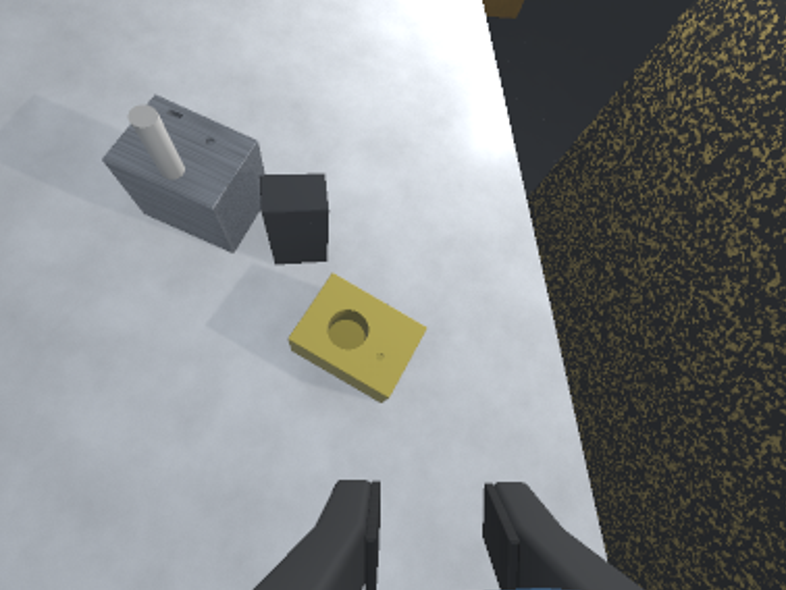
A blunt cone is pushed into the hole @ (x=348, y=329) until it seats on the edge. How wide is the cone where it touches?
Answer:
~30mm
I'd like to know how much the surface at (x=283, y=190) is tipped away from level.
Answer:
~0°
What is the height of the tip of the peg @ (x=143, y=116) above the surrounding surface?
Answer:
~50mm
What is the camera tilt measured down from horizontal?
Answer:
~69°
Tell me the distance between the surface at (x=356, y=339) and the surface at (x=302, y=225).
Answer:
~96mm
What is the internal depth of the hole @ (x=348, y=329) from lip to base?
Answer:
~27mm
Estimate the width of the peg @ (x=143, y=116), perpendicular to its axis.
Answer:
~16mm
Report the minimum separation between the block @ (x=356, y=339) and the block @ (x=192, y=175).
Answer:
~85mm
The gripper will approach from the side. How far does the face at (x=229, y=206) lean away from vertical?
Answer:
~1°
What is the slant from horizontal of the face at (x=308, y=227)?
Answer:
~90°
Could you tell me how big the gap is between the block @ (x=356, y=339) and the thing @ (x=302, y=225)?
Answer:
~27mm
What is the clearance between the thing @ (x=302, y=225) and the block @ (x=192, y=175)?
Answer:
~20mm
